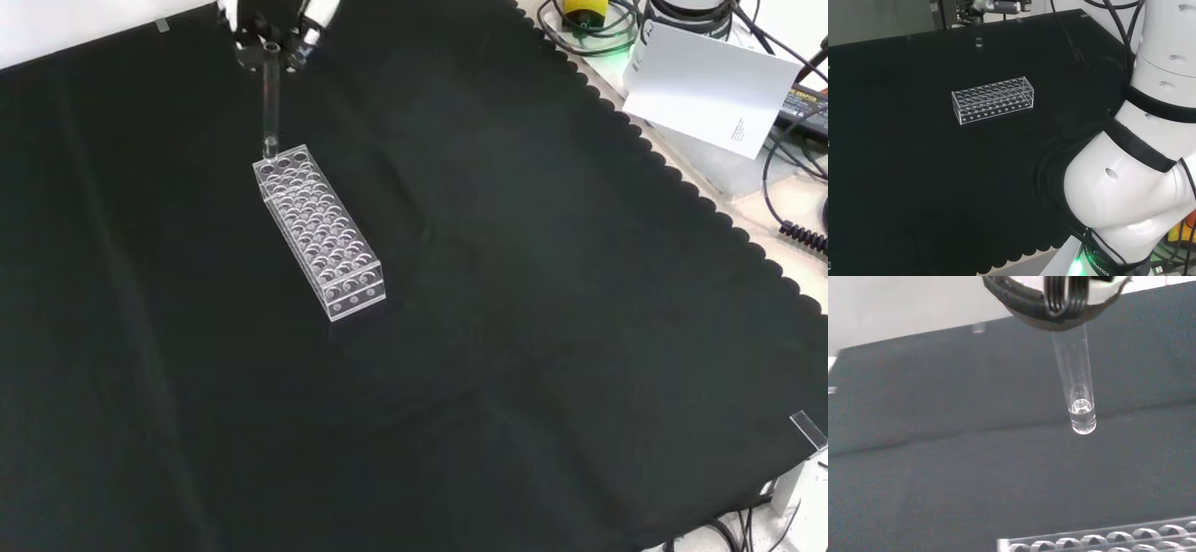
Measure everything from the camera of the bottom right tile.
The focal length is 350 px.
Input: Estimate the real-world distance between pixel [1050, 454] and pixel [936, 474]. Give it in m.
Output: approximately 0.169 meters
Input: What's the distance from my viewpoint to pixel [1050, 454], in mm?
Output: approximately 501 millimeters
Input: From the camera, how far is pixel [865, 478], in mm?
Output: approximately 539 millimeters
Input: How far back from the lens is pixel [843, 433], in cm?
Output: approximately 62.5 centimeters
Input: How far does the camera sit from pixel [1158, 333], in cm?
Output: approximately 64.0 centimeters
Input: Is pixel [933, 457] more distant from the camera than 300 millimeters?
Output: yes
